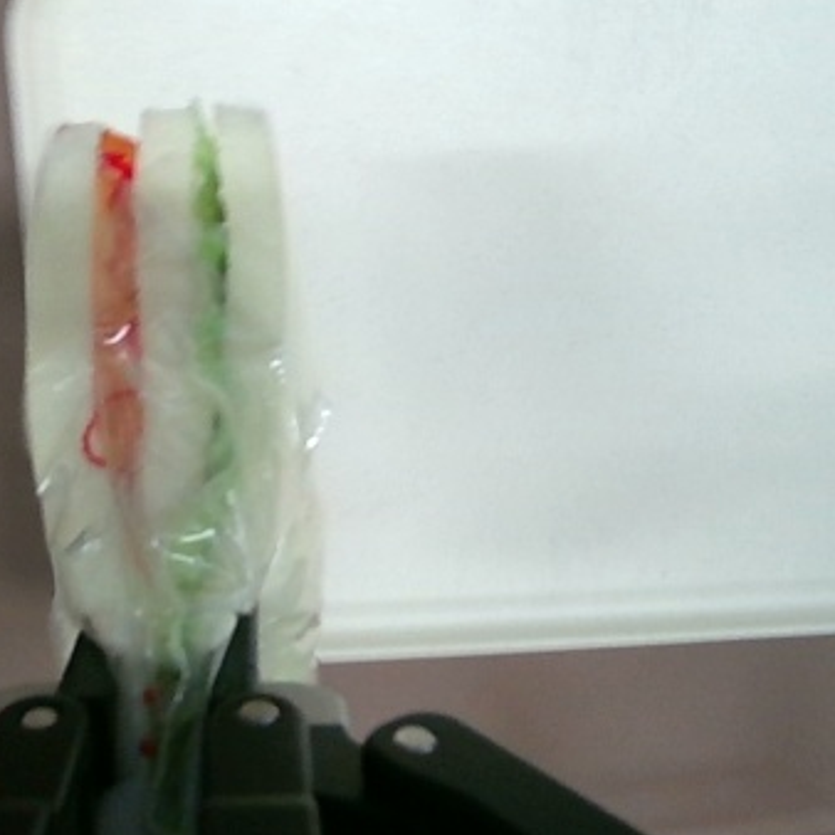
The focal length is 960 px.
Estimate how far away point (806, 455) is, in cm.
37.5
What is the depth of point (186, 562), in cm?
14.0
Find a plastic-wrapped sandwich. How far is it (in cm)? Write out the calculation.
Position in the image: (169, 408)
Endpoints: (42, 505), (306, 464)
Size in pixels = √((306 - 42)² + (505 - 464)²) = 267 px
Real size ≈ 4.2 cm
Distance = focal length × real size / size in pixels = 960 × 4.2 / 267 = 15.1 cm
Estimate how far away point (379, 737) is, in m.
0.11
